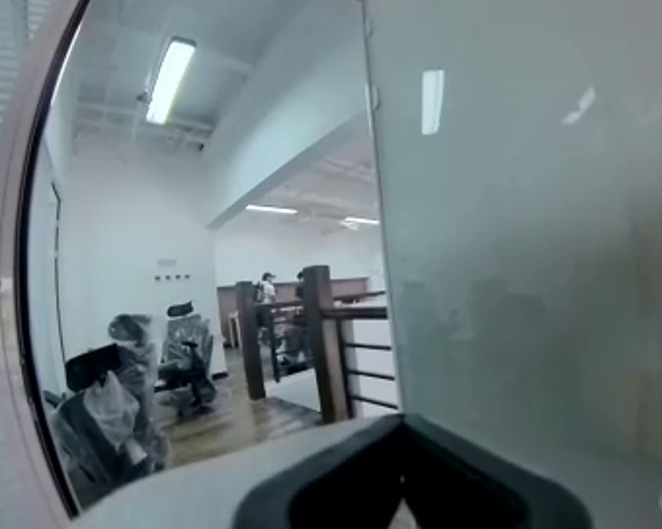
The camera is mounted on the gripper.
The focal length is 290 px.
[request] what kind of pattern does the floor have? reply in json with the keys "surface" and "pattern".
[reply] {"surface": "floor", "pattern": "streaky wood grain"}
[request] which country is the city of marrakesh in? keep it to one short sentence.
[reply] marrakesh is in morocco.
[request] Depth estimate for the spot at <151, 45>, please. Report lengths in feet. Roughly is fine.
[reply] ~7 ft
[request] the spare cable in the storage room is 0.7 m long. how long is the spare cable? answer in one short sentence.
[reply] the spare cable is 0.7 m long.
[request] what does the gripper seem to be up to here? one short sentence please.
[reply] it seems to be moving through or opening a doorway.
[request] Is it the spot at <151, 157> or the spot at <350, 241> that's closer to the camera?
[reply] The spot at <151, 157>
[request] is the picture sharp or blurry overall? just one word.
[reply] blurry
[request] Which sits closer to the camera, the door seen at <573, 188> or the spot at <229, 297>, in this frame?
[reply] The door seen at <573, 188>
